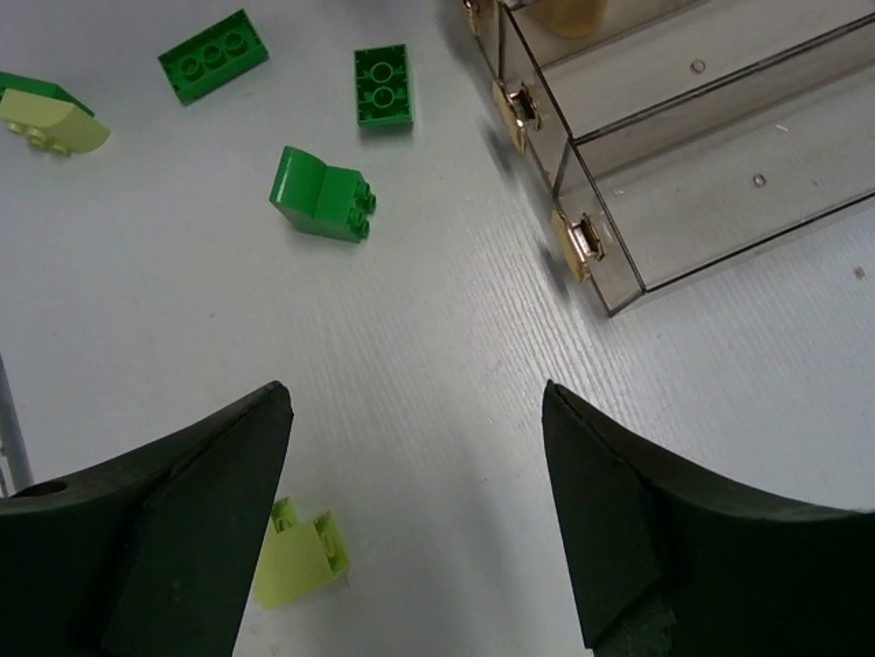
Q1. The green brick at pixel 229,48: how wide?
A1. roughly 0.036 m

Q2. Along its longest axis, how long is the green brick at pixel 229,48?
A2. roughly 0.062 m

